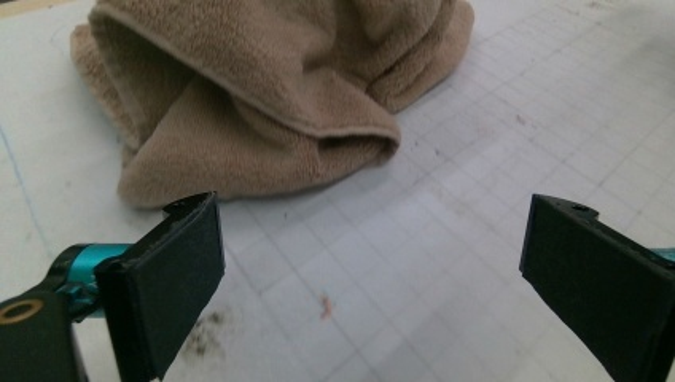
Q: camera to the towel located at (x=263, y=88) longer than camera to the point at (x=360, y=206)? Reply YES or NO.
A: NO
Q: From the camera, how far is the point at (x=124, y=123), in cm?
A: 20.1 cm
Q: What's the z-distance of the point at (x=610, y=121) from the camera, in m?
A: 0.247 m
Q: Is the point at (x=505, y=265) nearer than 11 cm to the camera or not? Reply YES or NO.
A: NO
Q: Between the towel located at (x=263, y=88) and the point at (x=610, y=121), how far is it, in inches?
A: 9.8 in
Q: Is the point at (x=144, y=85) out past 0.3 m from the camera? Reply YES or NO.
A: NO
